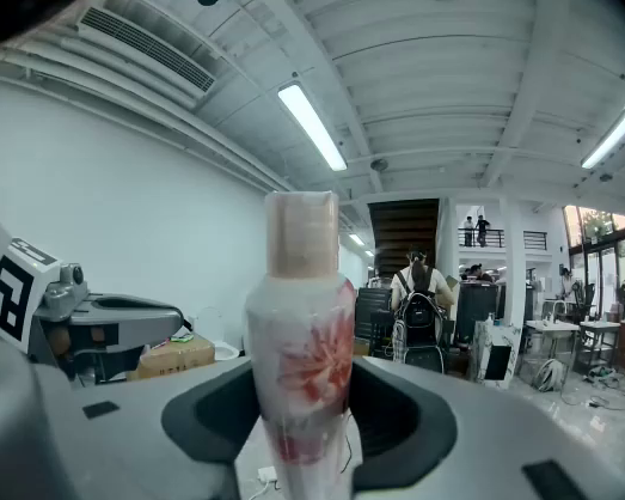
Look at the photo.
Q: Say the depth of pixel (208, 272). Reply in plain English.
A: From the viewpoint of this photo, pixel (208, 272) is 2.18 metres away.
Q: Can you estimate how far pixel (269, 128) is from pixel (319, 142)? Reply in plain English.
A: Taking depth into account, pixel (319, 142) and pixel (269, 128) are 0.73 metres apart.
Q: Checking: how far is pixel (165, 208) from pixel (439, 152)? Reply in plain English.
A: The actual distance between pixel (165, 208) and pixel (439, 152) is close to 3.40 metres.
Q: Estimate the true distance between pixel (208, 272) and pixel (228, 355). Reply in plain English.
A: The distance from pixel (208, 272) to pixel (228, 355) is 1.11 metres.
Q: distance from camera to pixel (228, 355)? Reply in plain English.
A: Pixel (228, 355) is at a depth of 1.84 metres.
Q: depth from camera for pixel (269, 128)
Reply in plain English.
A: The depth of pixel (269, 128) is 1.91 metres.
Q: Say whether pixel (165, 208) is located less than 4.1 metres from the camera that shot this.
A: yes
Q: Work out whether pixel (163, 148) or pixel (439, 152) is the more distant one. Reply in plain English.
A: Comparing pixel (163, 148) with pixel (439, 152), the object at greater depth is pixel (439, 152).
